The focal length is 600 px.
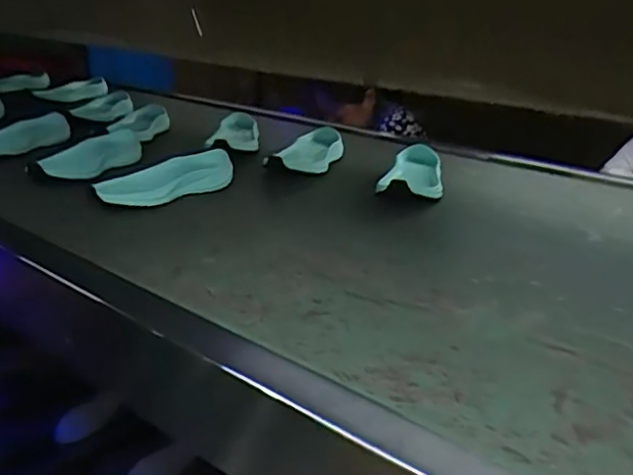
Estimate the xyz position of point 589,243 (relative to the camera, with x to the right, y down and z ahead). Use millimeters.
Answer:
(310, 6, 678)

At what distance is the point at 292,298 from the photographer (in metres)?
0.531

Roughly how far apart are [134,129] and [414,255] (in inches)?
24.40

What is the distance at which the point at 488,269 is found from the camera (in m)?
0.595

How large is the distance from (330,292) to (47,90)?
1255mm

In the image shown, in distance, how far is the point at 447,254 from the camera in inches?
24.33

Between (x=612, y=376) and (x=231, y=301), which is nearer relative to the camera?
(x=612, y=376)

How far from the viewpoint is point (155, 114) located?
1108mm

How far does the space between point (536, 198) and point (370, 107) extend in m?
0.910

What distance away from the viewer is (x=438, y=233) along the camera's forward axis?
663mm

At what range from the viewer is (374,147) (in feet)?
3.698

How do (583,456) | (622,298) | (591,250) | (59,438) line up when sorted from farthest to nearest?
1. (59,438)
2. (591,250)
3. (622,298)
4. (583,456)

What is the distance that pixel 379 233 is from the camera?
67.6 centimetres

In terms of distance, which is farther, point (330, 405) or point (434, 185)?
point (434, 185)

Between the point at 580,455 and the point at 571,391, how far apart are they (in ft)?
0.220

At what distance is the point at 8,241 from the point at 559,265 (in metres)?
0.561

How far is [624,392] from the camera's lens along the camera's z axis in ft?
1.372

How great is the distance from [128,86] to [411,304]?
48.54 inches

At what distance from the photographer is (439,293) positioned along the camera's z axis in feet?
1.854

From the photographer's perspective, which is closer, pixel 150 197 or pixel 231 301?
pixel 231 301

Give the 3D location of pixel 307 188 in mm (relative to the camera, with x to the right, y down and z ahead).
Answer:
(-13, -71, 861)

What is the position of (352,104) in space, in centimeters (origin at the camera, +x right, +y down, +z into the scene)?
(9.5, -35.4, 159.0)

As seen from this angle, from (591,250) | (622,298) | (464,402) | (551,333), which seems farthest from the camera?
(591,250)
